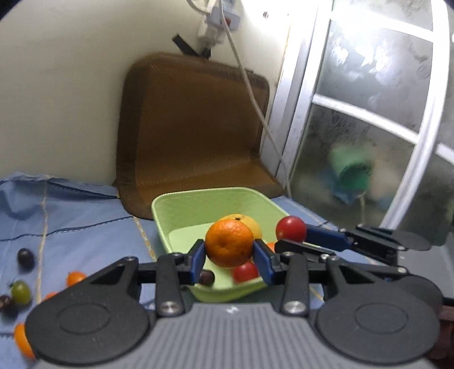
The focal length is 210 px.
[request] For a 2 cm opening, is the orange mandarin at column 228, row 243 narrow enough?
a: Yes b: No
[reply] b
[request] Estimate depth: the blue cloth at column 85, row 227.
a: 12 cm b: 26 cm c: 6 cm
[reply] b
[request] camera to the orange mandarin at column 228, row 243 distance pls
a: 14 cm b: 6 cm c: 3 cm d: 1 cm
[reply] a
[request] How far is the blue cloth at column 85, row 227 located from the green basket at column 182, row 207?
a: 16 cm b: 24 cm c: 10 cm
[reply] a
